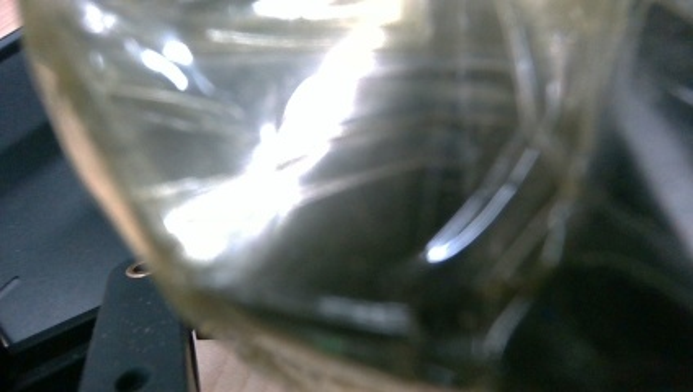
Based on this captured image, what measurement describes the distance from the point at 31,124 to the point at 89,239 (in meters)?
0.08

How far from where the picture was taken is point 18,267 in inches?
6.32

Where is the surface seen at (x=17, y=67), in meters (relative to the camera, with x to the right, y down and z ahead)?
(-0.198, -0.077, 0.212)

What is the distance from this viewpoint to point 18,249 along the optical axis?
0.16 meters

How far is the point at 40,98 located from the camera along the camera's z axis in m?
0.20

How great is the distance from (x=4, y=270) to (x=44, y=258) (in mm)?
17

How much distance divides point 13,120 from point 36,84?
0.081 feet

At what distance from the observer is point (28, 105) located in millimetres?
200

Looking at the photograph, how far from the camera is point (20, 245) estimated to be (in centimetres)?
16.5

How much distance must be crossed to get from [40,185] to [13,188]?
13 mm

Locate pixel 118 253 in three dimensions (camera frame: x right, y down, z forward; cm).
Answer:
(-10.5, 2.7, 16.2)

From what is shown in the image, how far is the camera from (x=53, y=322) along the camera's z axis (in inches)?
5.93

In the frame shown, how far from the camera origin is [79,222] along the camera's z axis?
16.9cm

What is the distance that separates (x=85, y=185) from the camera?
177 millimetres

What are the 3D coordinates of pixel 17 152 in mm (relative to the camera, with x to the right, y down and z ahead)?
(-174, -23, 186)

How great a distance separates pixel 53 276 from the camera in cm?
15.8
